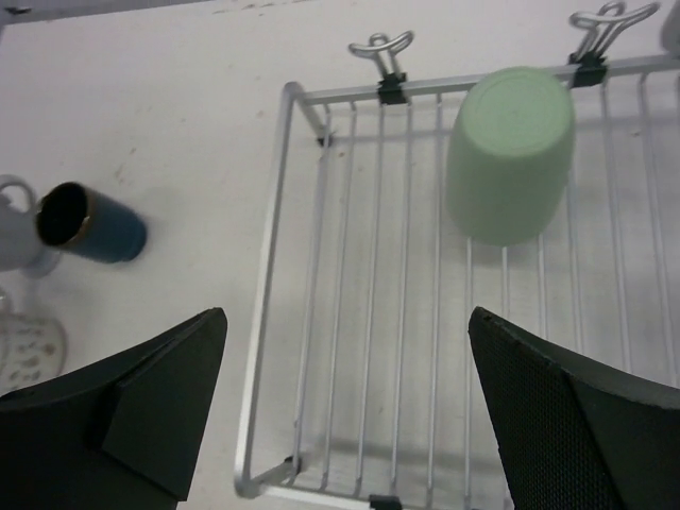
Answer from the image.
how wide would u say the pale green tumbler is
Roughly is fine. Use a full sentence.
=> From the image, the width of the pale green tumbler is estimated at 6 cm.
What does the dark blue handled mug measure across? Roughly is fine. Use a full sentence.
=> The dark blue handled mug has a width of 6 cm.
Find which of the pale green tumbler and the dark blue handled mug lies farther from the camera. Use a full sentence.
=> Between the pale green tumbler and the dark blue handled mug, the object deeper in the scene is the dark blue handled mug.
